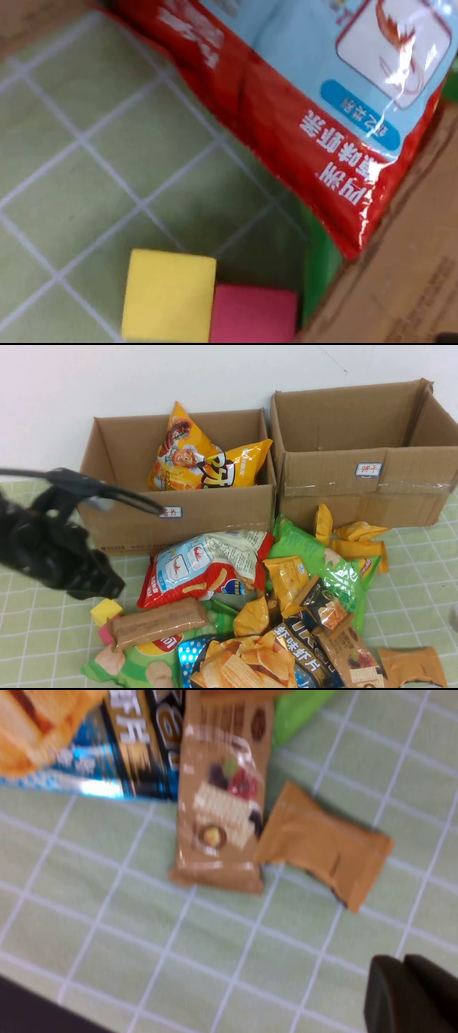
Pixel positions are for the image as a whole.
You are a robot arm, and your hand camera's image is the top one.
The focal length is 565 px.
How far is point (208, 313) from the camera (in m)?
0.234
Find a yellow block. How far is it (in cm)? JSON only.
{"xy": [167, 294], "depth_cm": 23.1}
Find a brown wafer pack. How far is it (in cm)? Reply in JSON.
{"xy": [430, 291], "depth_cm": 20.2}
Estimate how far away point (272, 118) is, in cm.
21.0
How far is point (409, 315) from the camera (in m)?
0.200
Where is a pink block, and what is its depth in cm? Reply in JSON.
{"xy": [252, 331], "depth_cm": 23.6}
